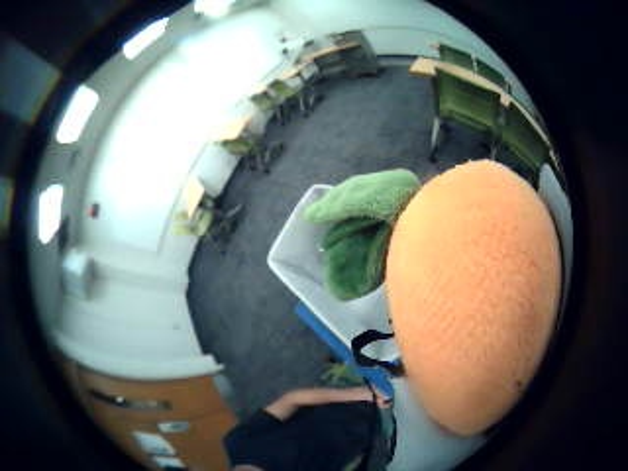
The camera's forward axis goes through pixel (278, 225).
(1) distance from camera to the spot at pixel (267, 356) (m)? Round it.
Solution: It's roughly 1.1m from the lens.
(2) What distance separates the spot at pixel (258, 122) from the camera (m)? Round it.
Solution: 2.4m, roughly.
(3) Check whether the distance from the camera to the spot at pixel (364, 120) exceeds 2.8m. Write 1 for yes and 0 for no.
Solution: 0
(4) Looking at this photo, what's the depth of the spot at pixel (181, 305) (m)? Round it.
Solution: Looks like 2.1m.
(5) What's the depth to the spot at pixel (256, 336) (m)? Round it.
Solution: I'd estimate 1.2m.
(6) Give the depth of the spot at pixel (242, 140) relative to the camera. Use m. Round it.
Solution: Its depth is about 2.1m.
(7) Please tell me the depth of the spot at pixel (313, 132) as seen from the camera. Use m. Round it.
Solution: I'd say 1.8m.
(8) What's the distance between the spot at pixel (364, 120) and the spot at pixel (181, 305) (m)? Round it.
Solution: About 3.8m apart.
